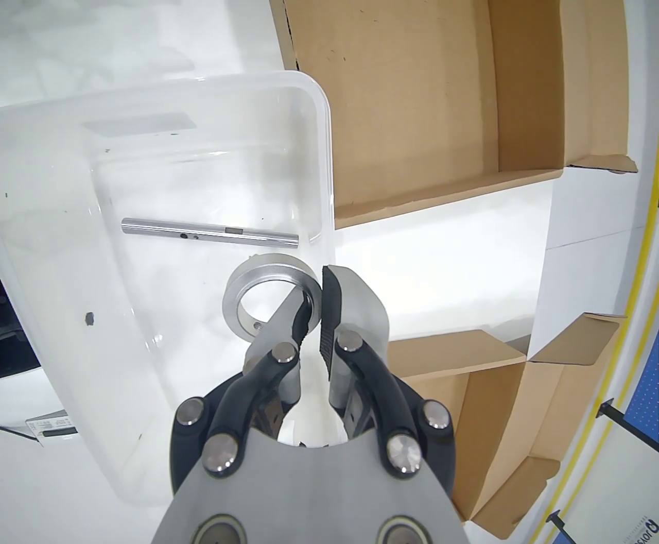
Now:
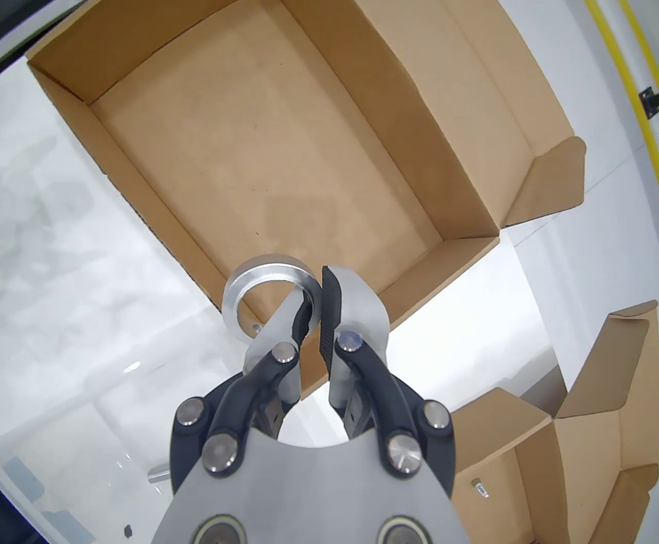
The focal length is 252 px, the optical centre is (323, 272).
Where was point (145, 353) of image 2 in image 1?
[177, 144]
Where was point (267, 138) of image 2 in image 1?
out of view
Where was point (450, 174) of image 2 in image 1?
[551, 98]
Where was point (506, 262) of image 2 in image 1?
[537, 222]
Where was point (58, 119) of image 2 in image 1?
out of view
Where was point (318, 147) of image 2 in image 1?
[435, 19]
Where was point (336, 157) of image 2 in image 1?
[447, 38]
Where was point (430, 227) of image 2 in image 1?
[495, 155]
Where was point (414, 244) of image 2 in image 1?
[475, 164]
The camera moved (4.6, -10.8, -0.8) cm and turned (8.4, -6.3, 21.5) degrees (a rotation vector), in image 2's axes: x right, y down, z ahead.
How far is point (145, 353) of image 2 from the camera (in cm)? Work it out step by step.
Match in image 1: (177, 144)
Lens distortion: small
Corrected for the turn = (177, 144) rotated by (-8.4, 6.3, -21.5) degrees = (191, 243)
Shift in y = 243 - 353 = -110 px
Pixels from centre = 243 - 272 = -29 px
Depth = (focal length * move down - pixels from centre * move ahead) / shift = (252 * (-10.8) - (-29) * (-0.8)) / (-110) = (-2721.6 - 23.2) / (-110) = -2744.8 / (-110) = 25.0 cm
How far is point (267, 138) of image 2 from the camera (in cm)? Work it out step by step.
Match in image 1: out of view, so can't triangulate
Estimated depth ≈ 24.5 cm
